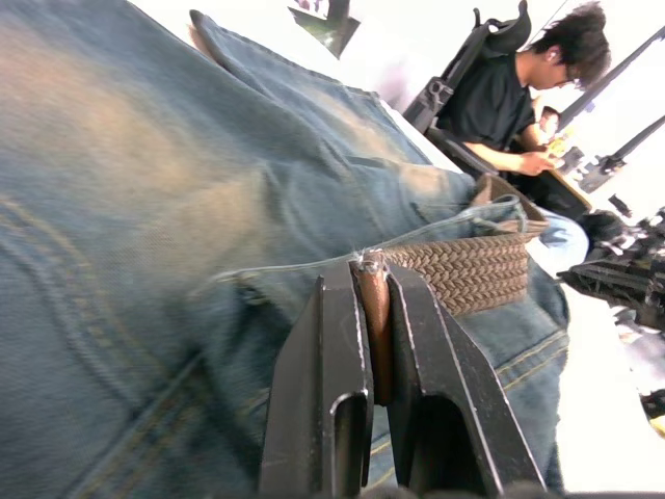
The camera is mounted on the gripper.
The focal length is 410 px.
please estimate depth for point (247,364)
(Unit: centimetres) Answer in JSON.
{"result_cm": 12.7}
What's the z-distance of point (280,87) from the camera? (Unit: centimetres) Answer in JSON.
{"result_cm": 33.9}
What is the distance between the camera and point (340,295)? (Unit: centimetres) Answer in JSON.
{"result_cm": 7.8}
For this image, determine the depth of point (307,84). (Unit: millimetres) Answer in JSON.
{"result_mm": 396}
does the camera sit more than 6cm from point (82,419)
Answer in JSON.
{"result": true}
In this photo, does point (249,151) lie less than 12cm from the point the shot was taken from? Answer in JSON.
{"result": false}
